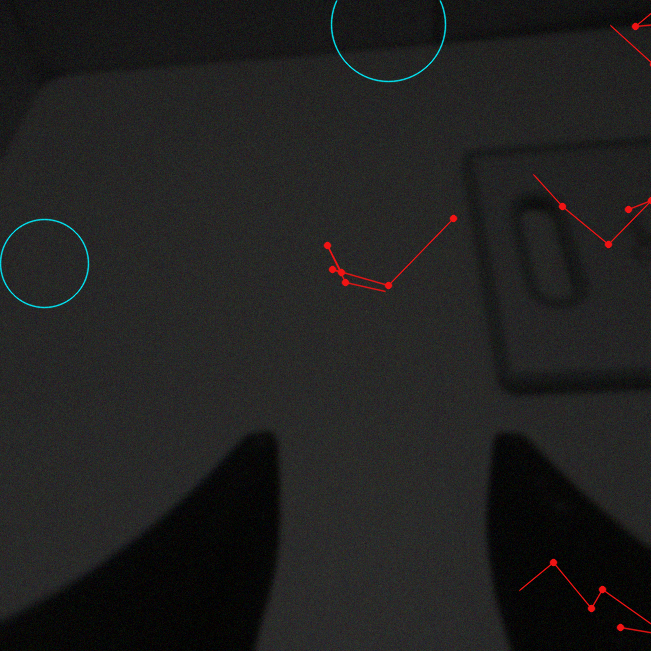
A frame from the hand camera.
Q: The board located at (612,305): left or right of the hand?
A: right
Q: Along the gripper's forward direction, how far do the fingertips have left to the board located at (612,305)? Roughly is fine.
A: approx. 295 millimetres
